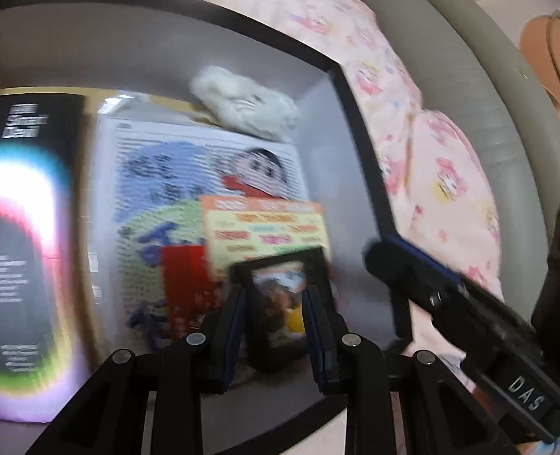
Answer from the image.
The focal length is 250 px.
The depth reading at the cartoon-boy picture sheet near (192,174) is 5.8 in.
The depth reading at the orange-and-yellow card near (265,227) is 6.8 in.
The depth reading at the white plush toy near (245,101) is 6.6 in.
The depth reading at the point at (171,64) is 5.7 in.
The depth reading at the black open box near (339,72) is 7.5 in.
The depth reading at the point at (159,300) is 4.7 in.
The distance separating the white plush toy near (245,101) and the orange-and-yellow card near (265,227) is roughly 3.7 in.
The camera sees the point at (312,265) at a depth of 7.5 in.
